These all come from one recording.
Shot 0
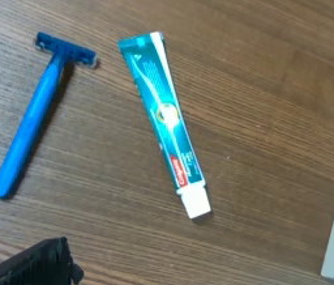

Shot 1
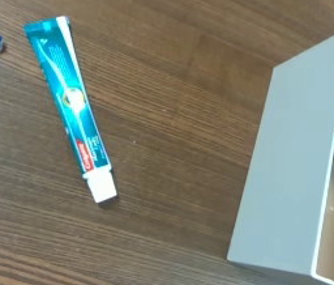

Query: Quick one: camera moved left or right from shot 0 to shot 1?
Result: Right
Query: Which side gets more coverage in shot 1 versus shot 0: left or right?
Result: Right
